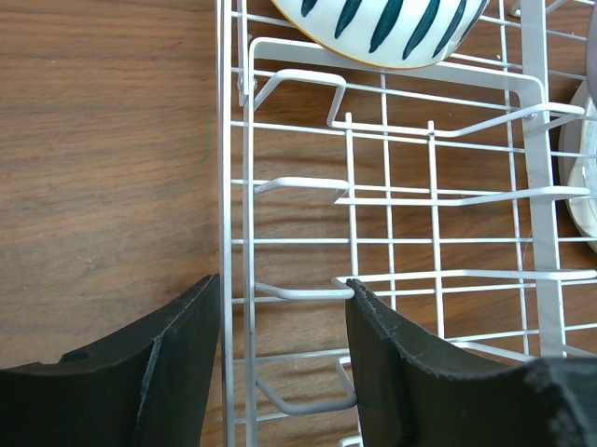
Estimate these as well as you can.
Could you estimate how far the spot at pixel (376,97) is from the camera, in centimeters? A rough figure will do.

23 centimeters

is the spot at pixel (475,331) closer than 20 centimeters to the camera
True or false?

false

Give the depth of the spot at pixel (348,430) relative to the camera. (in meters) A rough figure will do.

0.21 meters

